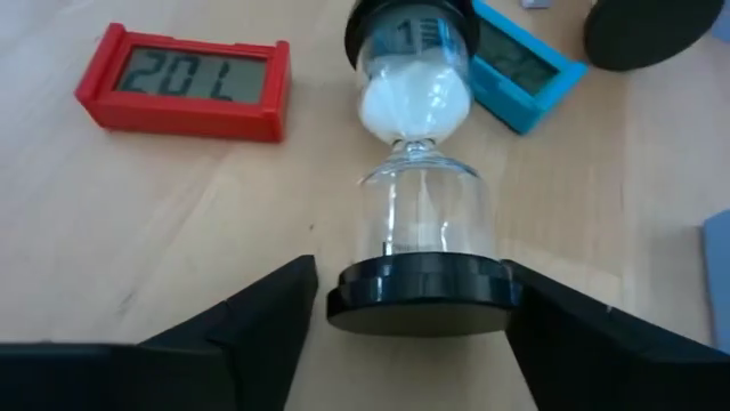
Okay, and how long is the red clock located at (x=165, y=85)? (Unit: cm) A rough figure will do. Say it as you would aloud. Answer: Six centimetres.
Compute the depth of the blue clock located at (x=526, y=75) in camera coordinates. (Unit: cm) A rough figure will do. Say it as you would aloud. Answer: Fourteen centimetres.
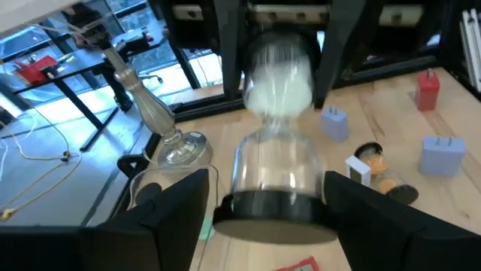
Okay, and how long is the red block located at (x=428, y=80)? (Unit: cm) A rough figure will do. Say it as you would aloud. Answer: Seven centimetres.
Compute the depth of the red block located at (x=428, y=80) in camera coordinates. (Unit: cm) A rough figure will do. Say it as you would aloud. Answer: Forty-four centimetres.
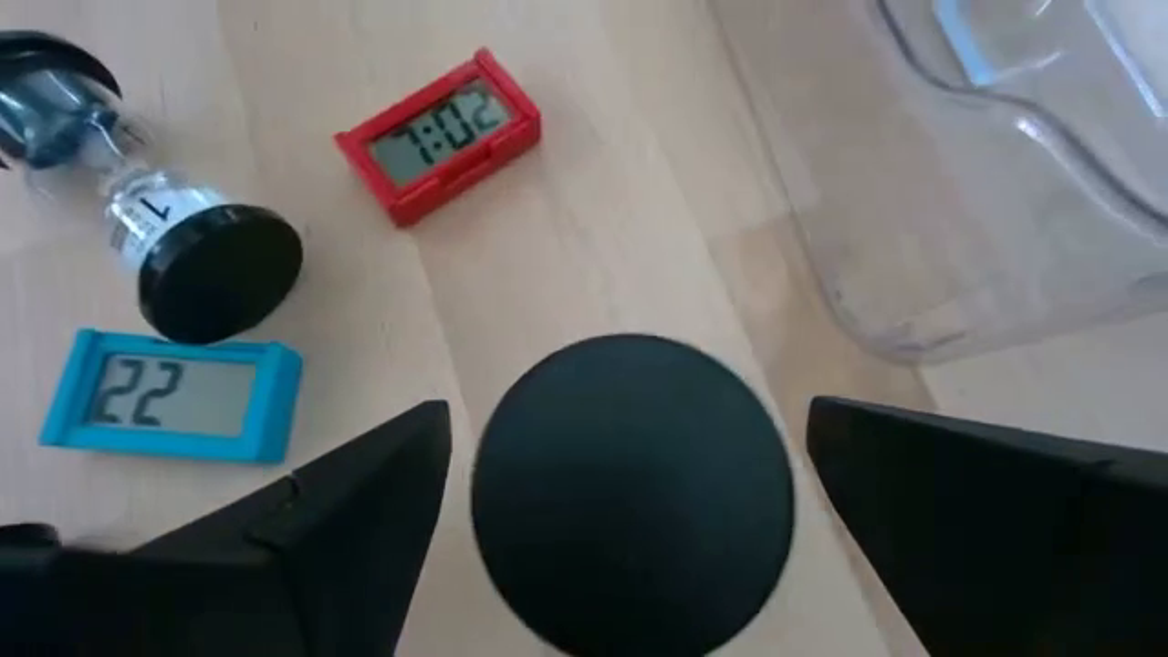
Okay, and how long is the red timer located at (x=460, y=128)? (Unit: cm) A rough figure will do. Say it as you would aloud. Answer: Six centimetres.
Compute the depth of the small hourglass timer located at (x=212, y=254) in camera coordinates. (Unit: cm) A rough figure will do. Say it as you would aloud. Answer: Sixteen centimetres.
